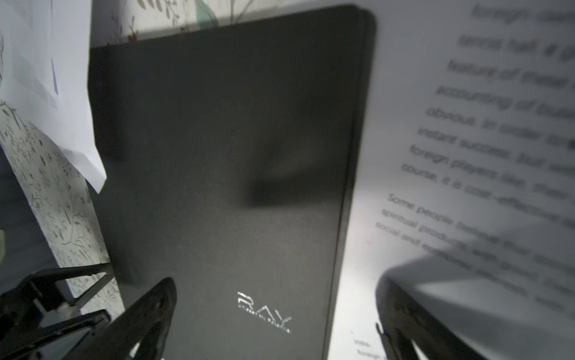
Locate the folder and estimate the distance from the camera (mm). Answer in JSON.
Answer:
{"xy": [233, 140], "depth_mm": 107}

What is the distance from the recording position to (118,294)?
31.4 cm

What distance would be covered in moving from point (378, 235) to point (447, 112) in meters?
0.050

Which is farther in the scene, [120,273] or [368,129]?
[120,273]

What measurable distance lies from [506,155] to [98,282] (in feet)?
1.268

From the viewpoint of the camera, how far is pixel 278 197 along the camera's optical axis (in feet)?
0.349

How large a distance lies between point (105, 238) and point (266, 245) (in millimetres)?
248

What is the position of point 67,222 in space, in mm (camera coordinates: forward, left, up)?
(349, 364, -77)

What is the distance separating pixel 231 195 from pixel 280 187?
0.110 feet

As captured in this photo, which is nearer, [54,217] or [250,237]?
[250,237]

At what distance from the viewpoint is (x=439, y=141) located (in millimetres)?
68

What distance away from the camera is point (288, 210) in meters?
0.107

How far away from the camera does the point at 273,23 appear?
8.2 centimetres

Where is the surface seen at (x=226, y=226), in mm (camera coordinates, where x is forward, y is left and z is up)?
(130, 33, -31)

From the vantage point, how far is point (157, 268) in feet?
0.650

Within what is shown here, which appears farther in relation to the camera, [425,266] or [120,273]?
[120,273]

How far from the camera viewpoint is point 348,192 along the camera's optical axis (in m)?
0.088

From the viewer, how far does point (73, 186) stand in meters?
0.277
